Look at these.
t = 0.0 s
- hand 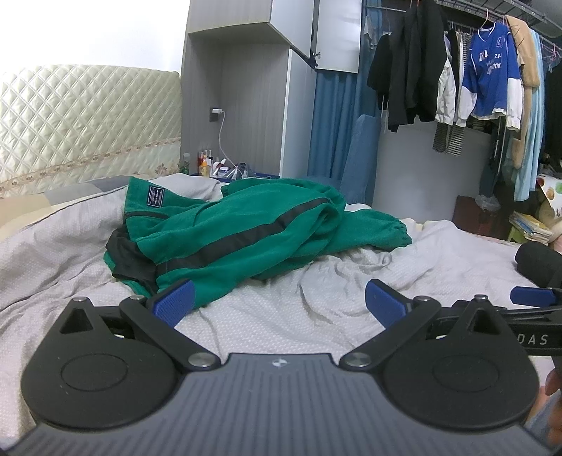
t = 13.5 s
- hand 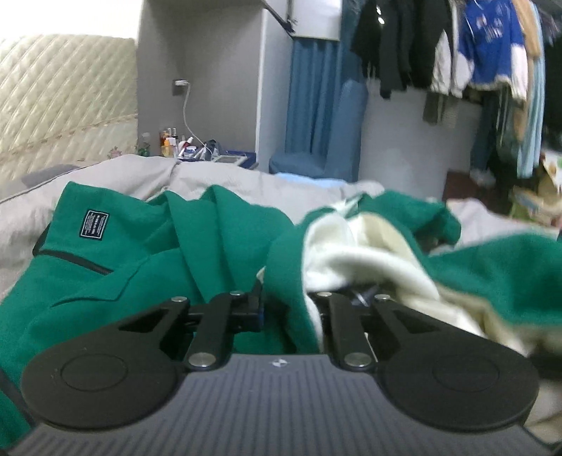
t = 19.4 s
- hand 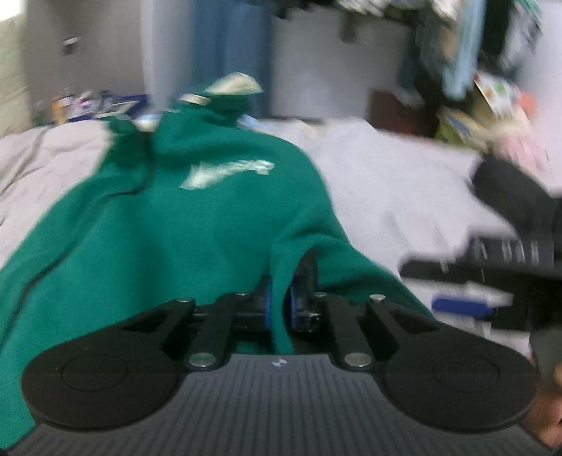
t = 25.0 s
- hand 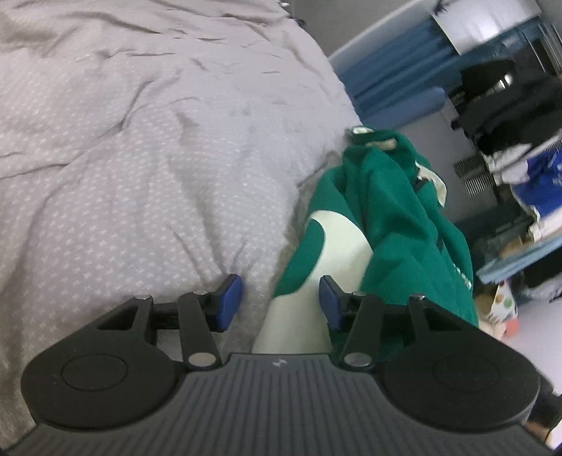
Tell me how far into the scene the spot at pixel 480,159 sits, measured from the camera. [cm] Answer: 158.8 cm
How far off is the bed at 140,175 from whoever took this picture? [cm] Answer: 15.7 cm
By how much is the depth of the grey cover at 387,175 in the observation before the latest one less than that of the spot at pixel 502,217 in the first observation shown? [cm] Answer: 113.7 cm
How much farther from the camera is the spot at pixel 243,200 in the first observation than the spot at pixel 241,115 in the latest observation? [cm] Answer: 28.3 cm
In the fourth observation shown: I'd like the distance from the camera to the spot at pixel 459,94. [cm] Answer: 136.7 cm
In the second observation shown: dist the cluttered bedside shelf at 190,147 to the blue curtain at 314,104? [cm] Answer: 117.6 cm
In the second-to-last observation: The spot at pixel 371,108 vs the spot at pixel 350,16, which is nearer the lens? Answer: the spot at pixel 350,16
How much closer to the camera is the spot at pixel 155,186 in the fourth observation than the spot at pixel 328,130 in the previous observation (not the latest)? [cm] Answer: 32.8 cm
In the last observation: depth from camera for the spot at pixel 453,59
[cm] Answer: 143.2 cm
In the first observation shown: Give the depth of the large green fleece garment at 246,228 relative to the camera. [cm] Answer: 47.6 cm
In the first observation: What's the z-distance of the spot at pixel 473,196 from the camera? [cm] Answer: 210.2 cm
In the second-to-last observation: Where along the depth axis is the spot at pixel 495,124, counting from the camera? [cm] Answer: 115.5 cm
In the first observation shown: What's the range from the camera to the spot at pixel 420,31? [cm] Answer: 102.7 cm
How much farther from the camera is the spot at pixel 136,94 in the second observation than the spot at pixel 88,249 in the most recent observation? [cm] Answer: 80.7 cm
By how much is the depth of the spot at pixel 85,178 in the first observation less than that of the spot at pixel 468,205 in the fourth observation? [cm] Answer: 130.6 cm
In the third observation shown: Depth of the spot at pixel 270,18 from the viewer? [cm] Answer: 127.7 cm
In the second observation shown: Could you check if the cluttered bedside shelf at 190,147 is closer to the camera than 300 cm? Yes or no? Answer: yes
